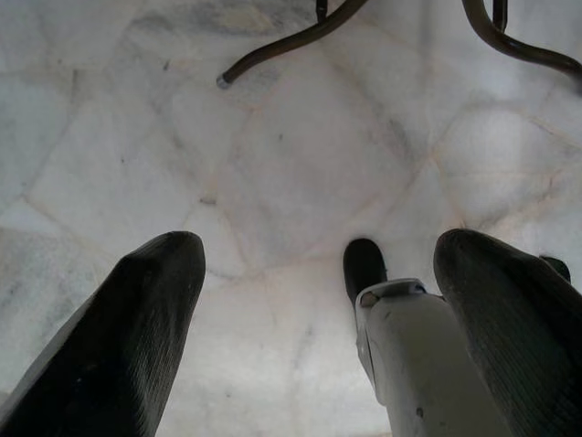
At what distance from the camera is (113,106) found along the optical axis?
0.737 meters

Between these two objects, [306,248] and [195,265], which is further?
[306,248]

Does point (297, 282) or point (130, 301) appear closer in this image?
point (130, 301)

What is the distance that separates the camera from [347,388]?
65.3cm

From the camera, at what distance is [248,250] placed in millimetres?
684

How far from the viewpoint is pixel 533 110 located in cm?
64.0

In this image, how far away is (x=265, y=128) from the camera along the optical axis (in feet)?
2.265

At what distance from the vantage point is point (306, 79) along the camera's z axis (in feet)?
2.251

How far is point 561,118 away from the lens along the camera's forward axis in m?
0.634

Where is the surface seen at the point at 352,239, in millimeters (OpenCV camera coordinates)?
(109, 37, 662)

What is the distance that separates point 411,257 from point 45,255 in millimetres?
708

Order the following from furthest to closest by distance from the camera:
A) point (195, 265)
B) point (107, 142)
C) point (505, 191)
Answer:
point (107, 142)
point (505, 191)
point (195, 265)

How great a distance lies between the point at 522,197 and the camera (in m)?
0.635

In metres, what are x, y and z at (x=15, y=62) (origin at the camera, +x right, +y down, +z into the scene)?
(-0.598, -0.338, 0.805)

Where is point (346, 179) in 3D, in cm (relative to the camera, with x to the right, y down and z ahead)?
(10.0, -7.0, 66.9)

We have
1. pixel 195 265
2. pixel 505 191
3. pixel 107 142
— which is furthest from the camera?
pixel 107 142

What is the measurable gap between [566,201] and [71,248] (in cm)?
91.5

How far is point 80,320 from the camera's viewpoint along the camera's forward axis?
61mm

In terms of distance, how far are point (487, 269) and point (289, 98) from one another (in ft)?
2.149

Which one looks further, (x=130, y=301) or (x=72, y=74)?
(x=72, y=74)

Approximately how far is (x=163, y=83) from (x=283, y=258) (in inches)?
16.22

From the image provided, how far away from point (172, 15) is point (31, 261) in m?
0.563

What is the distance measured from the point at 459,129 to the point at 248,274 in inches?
17.98
